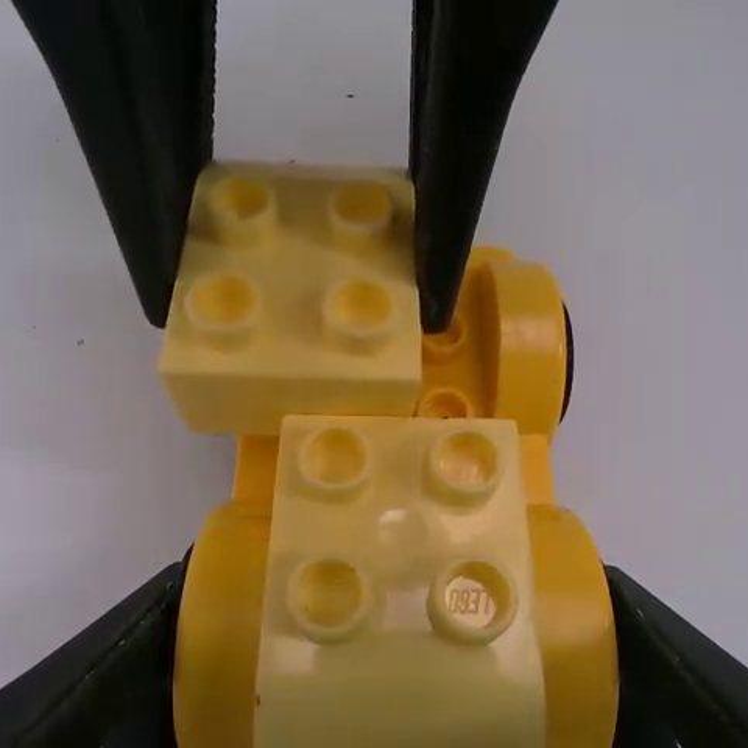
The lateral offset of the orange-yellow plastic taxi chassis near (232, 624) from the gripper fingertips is 19 millimetres to the left.
